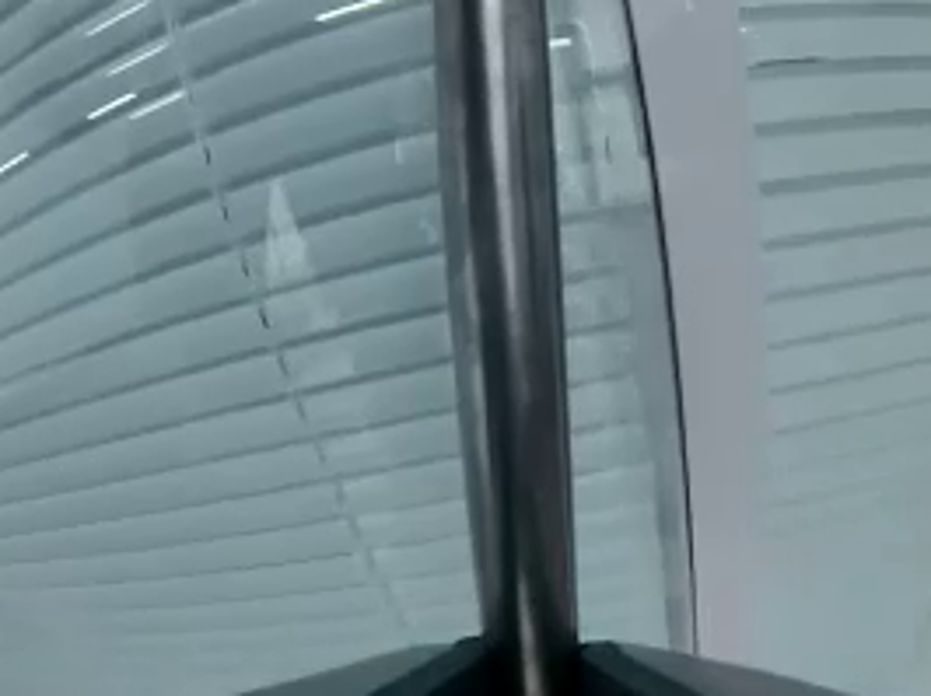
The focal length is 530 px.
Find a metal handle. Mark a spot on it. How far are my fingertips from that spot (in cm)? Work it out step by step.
Where the fingertips would meet: at (500, 633), depth ≈ 10.7 cm
Metal handle: at (495, 71), depth ≈ 8.2 cm
Ahead = object depth − fingertip depth = 8.2 − 10.7 = -2.5 cm
Right of the fingertips ≈ 0.1 cm
Down from the fingertips ≈ -10.7 cm
Distance = √(ahead² + right² + down²) = √((-2.5)² + 0.1² + (-10.7)²) = 11.0 cm
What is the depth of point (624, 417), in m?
0.21
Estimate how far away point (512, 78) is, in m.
0.08
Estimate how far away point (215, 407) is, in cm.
19.5
